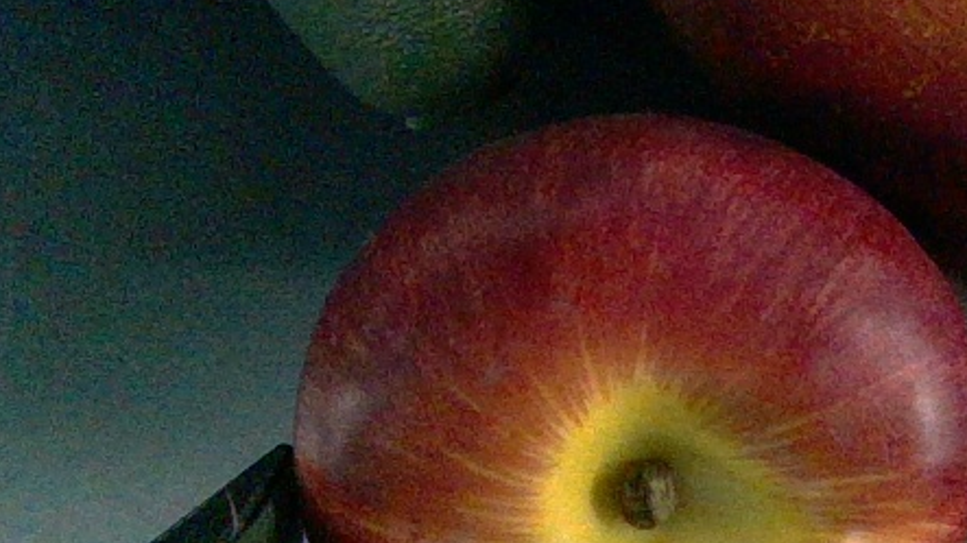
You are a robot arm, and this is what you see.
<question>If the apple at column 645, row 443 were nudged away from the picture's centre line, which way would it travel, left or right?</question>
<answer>Right.</answer>
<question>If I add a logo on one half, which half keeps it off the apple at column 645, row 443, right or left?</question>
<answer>Left.</answer>
